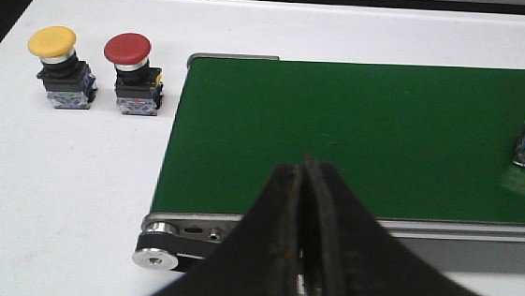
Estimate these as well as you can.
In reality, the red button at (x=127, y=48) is 4 cm wide.
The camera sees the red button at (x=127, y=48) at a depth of 40 cm.
